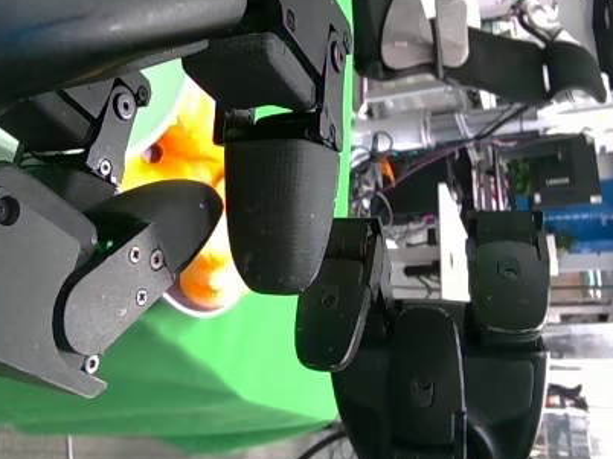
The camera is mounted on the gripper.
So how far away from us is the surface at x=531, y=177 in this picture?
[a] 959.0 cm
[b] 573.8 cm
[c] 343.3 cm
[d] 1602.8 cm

[c] 343.3 cm

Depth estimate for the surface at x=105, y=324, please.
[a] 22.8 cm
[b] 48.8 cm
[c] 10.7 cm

[c] 10.7 cm

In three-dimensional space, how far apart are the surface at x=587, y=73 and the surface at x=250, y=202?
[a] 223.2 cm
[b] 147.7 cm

[a] 223.2 cm

